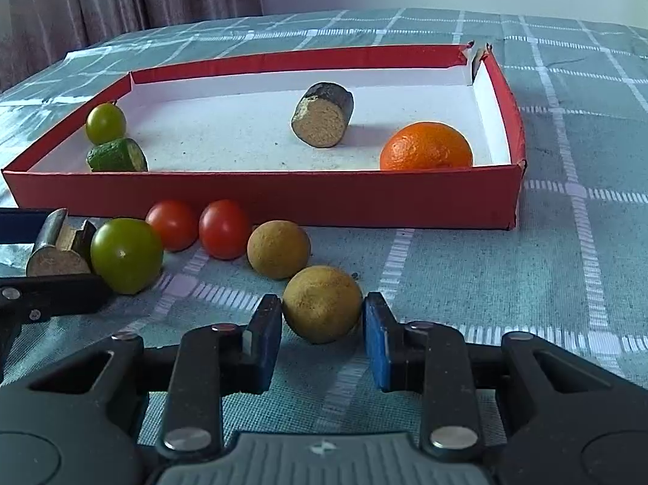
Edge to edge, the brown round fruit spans 1.0 in.
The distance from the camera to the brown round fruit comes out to 5.4 in.
